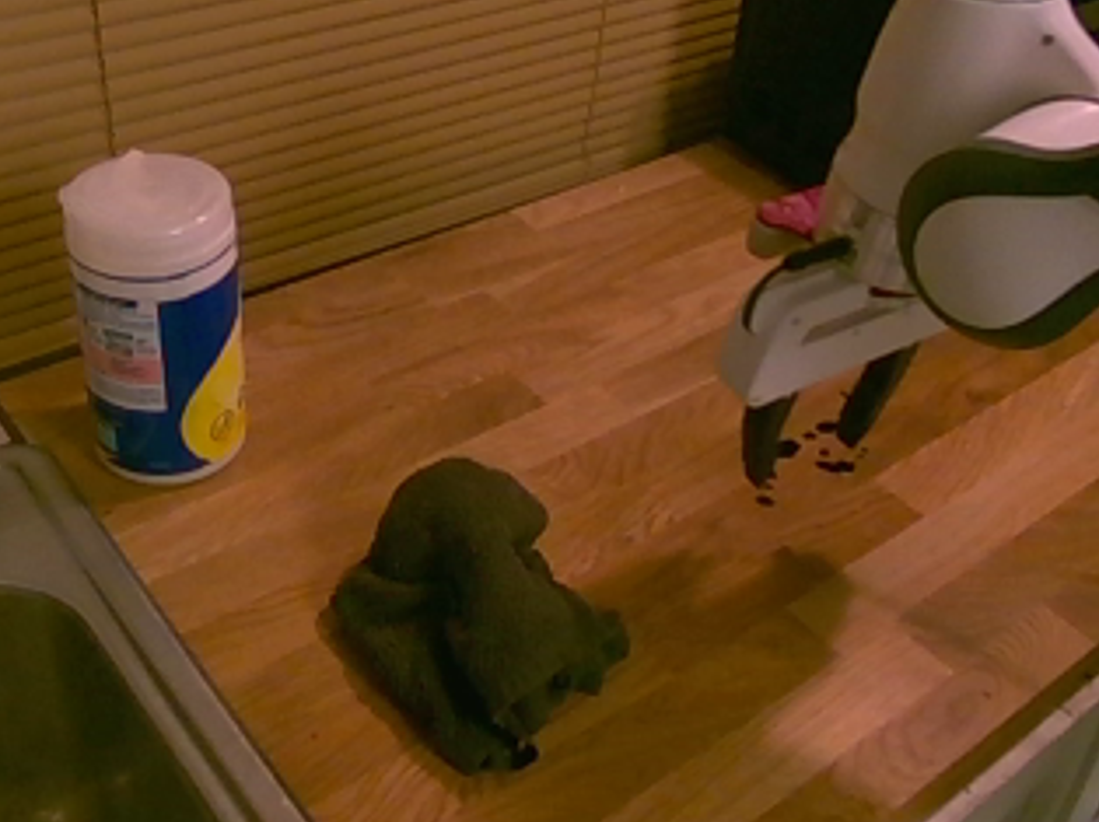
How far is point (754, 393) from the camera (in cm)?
78.4
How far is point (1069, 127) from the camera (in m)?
0.648
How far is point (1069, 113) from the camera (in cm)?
66.3
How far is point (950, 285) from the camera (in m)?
0.632
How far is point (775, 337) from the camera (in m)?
0.761
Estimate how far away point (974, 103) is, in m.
0.697
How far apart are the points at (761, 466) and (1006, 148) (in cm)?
30.6
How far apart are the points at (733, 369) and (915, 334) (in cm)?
13.9
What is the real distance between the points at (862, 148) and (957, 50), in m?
0.081
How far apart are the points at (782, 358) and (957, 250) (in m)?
0.172
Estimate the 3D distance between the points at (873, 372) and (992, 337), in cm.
26.1
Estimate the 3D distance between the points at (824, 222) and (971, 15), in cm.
15.1
